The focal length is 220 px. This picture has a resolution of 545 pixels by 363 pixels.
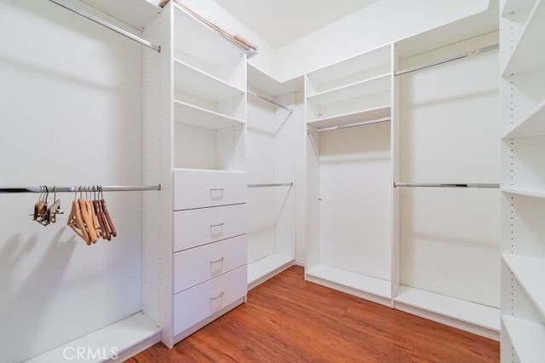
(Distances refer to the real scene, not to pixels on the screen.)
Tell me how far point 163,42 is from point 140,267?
151 cm

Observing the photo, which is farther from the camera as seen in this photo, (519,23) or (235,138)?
(235,138)

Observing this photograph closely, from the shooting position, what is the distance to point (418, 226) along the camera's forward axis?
6.09 feet

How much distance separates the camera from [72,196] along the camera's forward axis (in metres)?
1.26

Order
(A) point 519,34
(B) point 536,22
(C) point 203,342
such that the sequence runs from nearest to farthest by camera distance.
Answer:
(B) point 536,22, (A) point 519,34, (C) point 203,342

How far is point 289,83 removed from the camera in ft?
8.09

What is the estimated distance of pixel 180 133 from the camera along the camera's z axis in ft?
5.82

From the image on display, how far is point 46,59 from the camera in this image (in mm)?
1185

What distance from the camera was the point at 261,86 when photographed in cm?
252

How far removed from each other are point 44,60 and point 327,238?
99.5 inches

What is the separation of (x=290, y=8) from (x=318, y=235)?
2242mm

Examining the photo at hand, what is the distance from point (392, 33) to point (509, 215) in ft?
5.41

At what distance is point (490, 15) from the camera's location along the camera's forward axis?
1440 mm

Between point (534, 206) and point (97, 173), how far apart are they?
2.35 meters

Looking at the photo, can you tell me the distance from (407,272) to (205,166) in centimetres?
199

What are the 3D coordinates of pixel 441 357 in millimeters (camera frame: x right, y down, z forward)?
(960, 999, 1247)

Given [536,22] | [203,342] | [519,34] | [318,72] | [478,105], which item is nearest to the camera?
[536,22]

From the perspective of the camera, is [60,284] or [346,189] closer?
[60,284]

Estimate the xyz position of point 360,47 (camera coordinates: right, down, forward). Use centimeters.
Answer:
(82, -125, 205)

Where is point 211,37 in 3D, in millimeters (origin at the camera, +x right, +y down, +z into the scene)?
(-443, -1050, 1598)

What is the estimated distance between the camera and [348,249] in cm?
225

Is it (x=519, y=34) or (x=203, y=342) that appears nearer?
(x=519, y=34)

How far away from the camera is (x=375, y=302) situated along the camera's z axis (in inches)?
70.7
